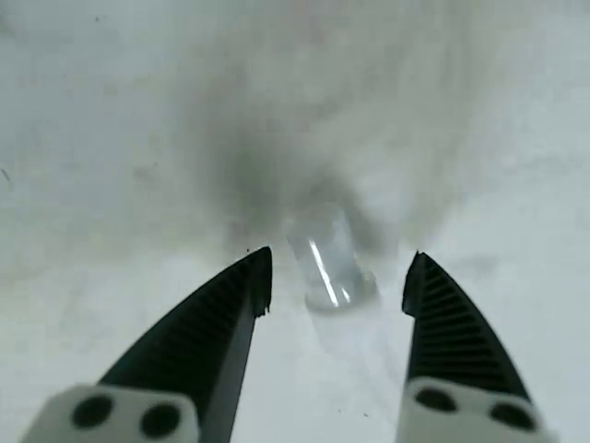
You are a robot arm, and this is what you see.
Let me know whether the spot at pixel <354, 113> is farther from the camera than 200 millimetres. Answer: no
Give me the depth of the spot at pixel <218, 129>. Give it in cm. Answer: 13.5 centimetres
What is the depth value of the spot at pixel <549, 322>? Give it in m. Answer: 0.180 metres
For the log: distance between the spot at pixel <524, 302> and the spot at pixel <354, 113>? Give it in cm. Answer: 10.8 centimetres
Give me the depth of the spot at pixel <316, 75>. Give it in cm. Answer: 13.0 centimetres
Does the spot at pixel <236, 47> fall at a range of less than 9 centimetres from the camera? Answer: no
